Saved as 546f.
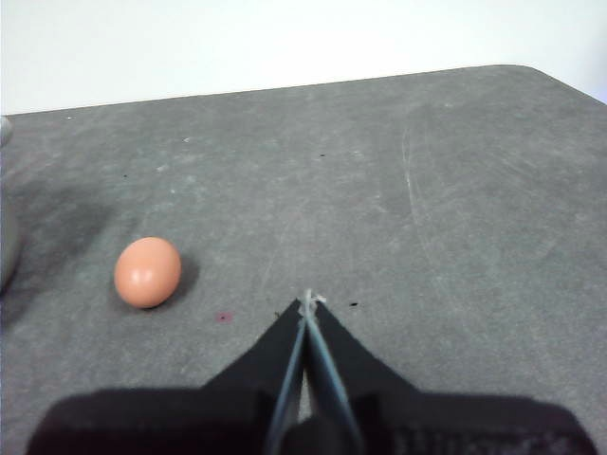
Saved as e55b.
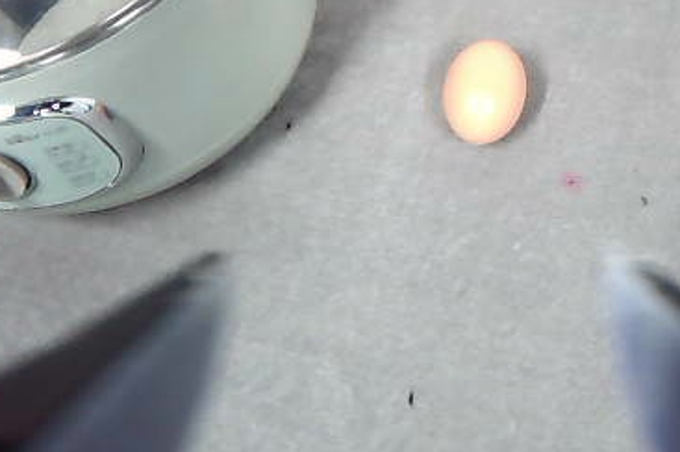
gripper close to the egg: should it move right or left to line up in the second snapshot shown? right
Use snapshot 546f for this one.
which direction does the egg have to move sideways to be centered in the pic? right
